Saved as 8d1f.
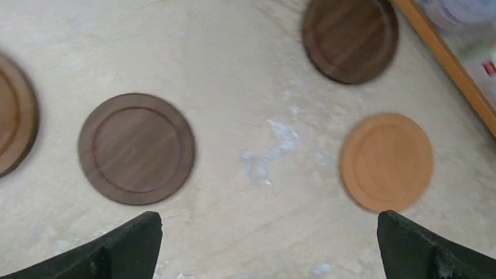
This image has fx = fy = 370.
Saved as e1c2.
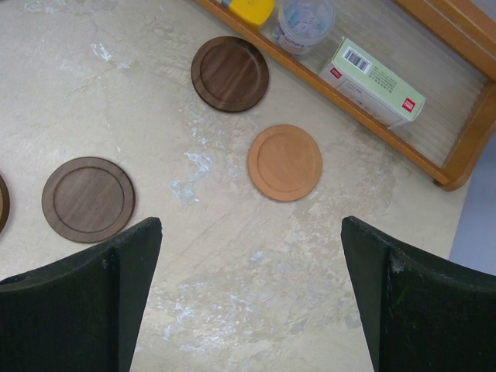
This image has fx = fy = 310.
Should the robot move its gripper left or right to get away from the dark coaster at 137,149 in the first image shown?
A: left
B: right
B
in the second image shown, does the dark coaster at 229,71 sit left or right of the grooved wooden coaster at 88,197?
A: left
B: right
B
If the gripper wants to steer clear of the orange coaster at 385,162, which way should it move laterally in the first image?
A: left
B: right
A
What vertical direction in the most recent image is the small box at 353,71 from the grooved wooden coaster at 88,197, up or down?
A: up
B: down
A
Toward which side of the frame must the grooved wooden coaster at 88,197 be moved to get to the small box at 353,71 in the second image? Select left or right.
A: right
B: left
A
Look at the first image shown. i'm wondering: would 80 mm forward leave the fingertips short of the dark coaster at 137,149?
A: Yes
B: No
A
